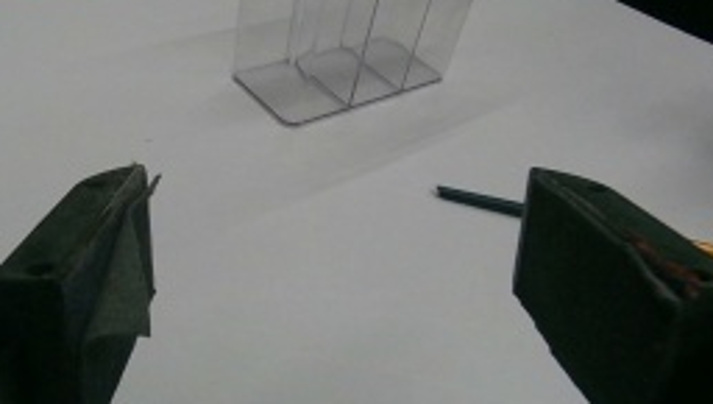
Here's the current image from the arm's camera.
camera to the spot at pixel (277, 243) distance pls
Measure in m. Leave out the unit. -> 0.253
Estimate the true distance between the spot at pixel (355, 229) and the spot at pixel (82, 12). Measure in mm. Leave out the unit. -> 233
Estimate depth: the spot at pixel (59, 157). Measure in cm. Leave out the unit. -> 25.8
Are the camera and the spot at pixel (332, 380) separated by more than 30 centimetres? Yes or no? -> no
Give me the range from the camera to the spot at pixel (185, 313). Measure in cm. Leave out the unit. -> 21.6
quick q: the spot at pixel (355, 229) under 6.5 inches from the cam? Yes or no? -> no
